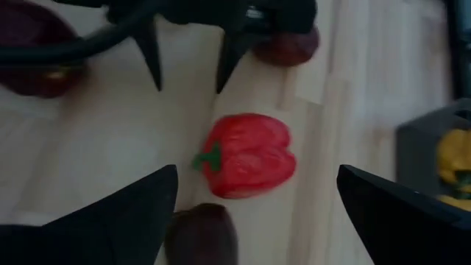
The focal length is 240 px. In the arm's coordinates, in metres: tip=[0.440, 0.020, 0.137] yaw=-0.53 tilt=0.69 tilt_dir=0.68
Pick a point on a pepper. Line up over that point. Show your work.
Pepper: pixel (246, 154)
Where the gripper would land: (219, 187)
Offset right in the picture ≈ 0.018 m
Offset up in the picture ≈ 0.025 m
Picture right, in the arm's axes = (cos(yaw), sin(yaw)) = (cos(-0.53), sin(-0.53)) = (0.863, -0.506)
Picture up, in the arm's axes = (-sin(yaw), cos(yaw)) = (0.506, 0.863)
Move = offset right × picture right + offset up × picture up = 0.018 × (0.863, -0.506) + 0.025 × (0.506, 0.863) = (0.028, 0.012) m
New position = tip + move = (0.440, 0.020) + (0.028, 0.012) = (0.468, 0.032) m
Length of the move = √(0.028² + 0.012²) = 0.030 m
Lined up before moving (within 0.02 m)? 0.030 ≥ 0.02, so no
